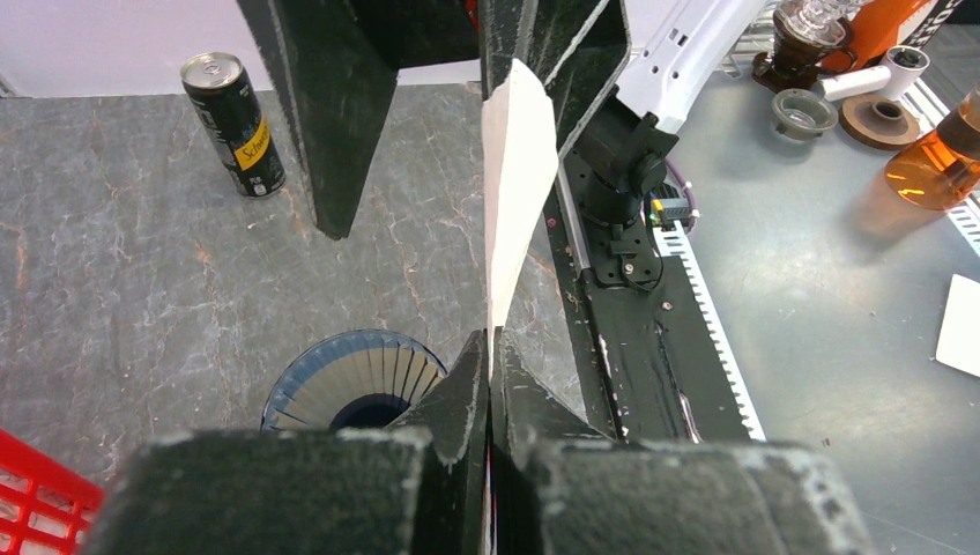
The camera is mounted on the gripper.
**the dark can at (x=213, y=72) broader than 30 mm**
yes

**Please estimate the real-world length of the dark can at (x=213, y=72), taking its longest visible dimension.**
about 145 mm

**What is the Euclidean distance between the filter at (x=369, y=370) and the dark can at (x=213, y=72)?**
about 348 mm

